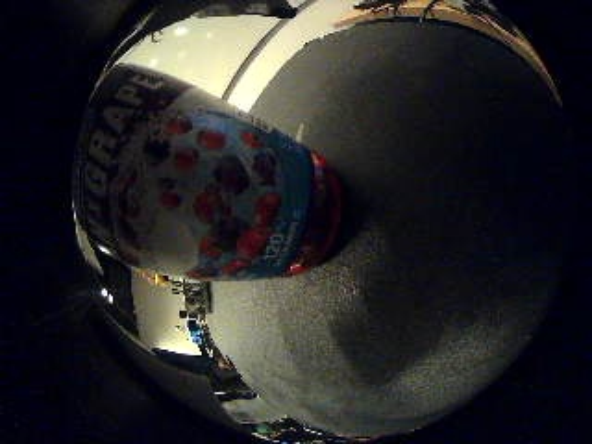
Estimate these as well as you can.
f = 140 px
* **less depth (the surface at column 426, row 293 vs the surface at column 357, row 74):** the surface at column 426, row 293
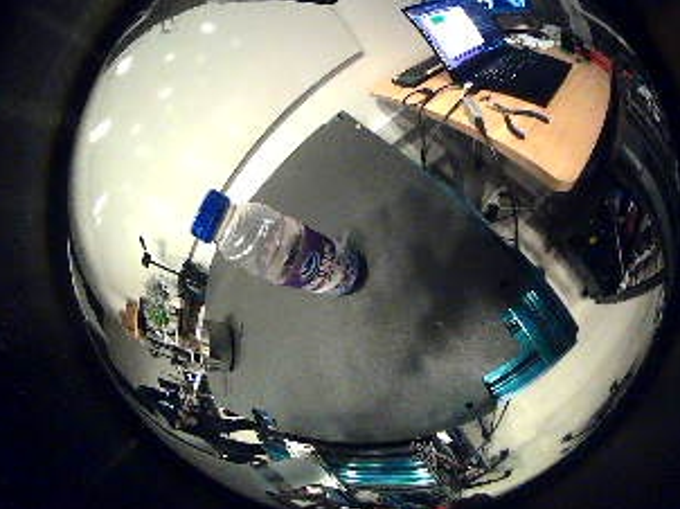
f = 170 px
* **less depth (the surface at column 363, row 341 vs the surface at column 496, row 176):** the surface at column 363, row 341
